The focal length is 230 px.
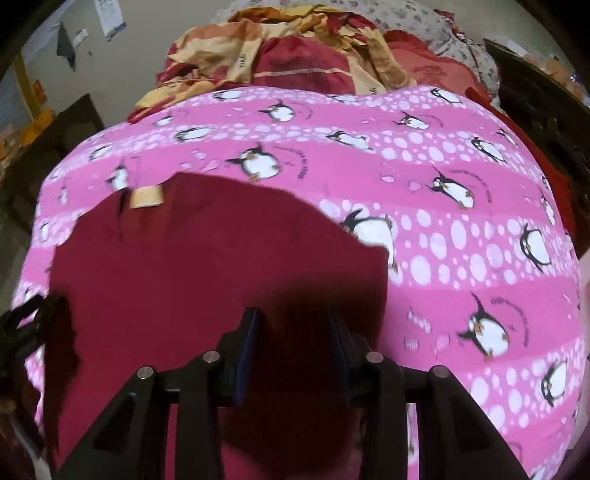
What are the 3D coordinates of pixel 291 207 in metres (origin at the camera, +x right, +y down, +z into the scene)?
(0.000, -0.033, 0.158)

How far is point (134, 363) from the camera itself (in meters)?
0.135

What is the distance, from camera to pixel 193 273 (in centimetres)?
16.2

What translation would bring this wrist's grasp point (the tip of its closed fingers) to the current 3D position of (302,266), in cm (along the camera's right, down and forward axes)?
(0.6, -2.9, 1.0)

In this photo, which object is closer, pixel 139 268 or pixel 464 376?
pixel 464 376

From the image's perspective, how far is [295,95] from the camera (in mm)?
298

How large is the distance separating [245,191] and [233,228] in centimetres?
3.1

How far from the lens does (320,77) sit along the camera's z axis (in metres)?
0.452

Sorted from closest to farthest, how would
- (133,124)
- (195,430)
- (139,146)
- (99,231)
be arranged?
1. (195,430)
2. (99,231)
3. (139,146)
4. (133,124)

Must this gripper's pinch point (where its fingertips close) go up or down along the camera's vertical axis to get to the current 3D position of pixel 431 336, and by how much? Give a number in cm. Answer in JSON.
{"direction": "down", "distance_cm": 2.6}

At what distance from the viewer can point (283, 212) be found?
158 mm

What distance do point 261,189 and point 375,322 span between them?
0.123m

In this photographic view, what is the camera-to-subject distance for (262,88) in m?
0.323

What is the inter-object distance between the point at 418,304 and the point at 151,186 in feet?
0.850

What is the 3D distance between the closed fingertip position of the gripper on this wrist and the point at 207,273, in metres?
0.072

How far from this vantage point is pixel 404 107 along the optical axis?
0.266m

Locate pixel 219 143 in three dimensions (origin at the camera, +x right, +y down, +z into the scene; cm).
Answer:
(-7.6, -11.6, 21.1)

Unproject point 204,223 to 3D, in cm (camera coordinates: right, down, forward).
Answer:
(-7.0, -2.4, 17.2)

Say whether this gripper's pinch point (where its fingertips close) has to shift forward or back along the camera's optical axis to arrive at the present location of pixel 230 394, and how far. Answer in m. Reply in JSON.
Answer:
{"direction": "back", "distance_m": 0.068}

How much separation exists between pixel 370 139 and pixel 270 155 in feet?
0.413

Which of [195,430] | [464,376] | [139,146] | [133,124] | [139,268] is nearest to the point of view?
[195,430]

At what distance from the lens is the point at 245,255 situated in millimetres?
153

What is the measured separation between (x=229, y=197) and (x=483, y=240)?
0.227 metres

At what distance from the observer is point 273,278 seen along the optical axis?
0.454ft

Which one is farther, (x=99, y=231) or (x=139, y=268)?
(x=99, y=231)

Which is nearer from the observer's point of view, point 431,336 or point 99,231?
point 431,336

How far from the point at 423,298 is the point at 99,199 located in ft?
1.285
